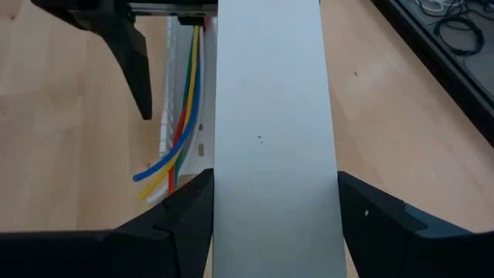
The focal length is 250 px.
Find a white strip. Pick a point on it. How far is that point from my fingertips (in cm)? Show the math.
Where the fingertips would meet: pixel (271, 183), depth ≈ 10.9 cm
White strip: pixel (279, 240), depth ≈ 9.2 cm
Ahead = object depth − fingertip depth = 9.2 − 10.9 = -1.7 cm
Right of the fingertips ≈ 0.1 cm
Down from the fingertips ≈ 1.8 cm
Distance = √(ahead² + right² + down²) = √((-1.7)² + 0.1² + 1.8²) = 2.5 cm
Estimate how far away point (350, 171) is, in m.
0.232
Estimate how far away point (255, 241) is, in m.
0.091
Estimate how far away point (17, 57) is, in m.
0.299
